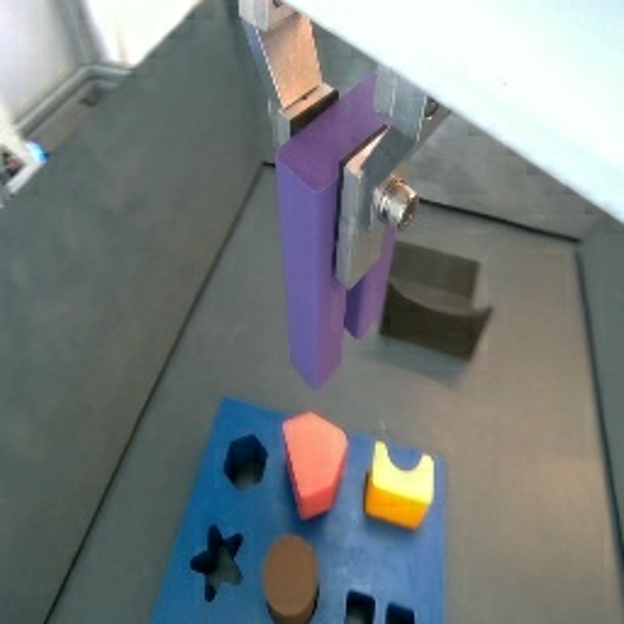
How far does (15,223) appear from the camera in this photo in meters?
0.381

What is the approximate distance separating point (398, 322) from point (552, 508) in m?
0.220

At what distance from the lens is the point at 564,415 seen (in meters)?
0.449

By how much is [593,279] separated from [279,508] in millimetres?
506

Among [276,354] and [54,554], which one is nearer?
[54,554]

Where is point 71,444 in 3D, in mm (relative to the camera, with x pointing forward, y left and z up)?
(381, 235, -99)

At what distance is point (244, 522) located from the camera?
34.0 centimetres

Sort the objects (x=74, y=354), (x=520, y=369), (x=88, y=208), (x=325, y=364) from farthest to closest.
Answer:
(x=520, y=369), (x=88, y=208), (x=74, y=354), (x=325, y=364)

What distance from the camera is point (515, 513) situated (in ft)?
1.290

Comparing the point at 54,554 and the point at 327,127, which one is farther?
the point at 54,554

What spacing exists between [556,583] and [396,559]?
0.171 metres

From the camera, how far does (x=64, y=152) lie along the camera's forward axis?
1.409ft

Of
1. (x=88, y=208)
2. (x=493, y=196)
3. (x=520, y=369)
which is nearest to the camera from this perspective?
(x=88, y=208)

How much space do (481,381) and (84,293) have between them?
0.472 metres

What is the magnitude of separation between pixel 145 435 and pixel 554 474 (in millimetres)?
457

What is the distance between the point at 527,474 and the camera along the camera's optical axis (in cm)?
41.4

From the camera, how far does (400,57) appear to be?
0.076 meters

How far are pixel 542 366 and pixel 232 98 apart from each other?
0.562 meters

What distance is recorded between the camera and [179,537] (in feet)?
1.094

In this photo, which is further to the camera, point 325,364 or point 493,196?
point 493,196

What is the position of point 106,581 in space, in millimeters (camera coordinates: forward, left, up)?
(361, 190, -191)

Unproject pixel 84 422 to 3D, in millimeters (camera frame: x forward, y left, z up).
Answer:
(393, 229, -85)

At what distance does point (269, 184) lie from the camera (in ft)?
2.185
